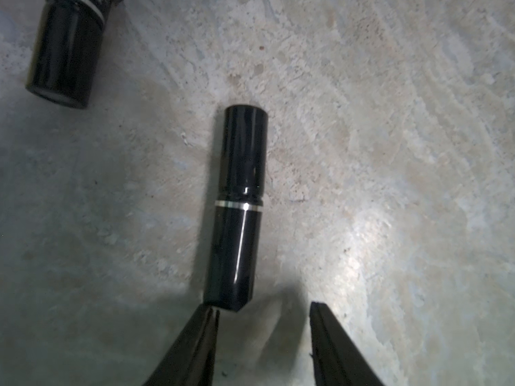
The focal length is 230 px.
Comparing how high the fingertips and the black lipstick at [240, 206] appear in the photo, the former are lower.
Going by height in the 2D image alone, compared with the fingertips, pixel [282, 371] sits lower.
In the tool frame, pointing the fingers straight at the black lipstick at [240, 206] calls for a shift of 0.9 centimeters left and 3.9 centimeters up.
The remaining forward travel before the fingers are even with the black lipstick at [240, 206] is 1.7 centimeters.
